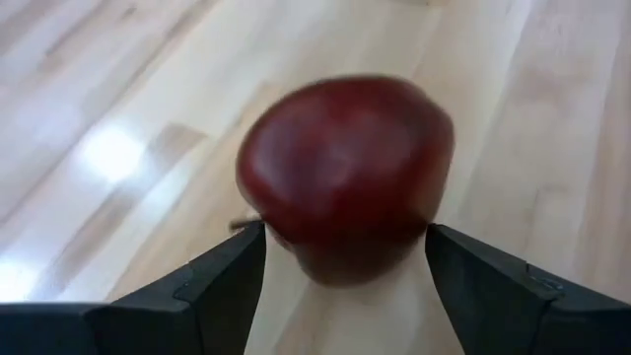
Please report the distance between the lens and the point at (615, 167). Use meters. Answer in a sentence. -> Seen from the camera, the point at (615, 167) lies at a depth of 0.134 meters.
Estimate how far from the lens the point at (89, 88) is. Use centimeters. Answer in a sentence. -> The range from the camera to the point at (89, 88) is 23.6 centimeters.
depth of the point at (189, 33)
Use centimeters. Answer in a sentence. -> The distance between the lens and the point at (189, 33) is 24.5 centimeters.
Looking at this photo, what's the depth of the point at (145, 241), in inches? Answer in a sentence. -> The z-distance from the camera to the point at (145, 241) is 6.4 inches.
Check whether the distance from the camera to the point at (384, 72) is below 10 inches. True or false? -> True.
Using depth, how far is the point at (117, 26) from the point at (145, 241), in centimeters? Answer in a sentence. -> The actual distance between the point at (117, 26) and the point at (145, 241) is close to 21.4 centimeters.
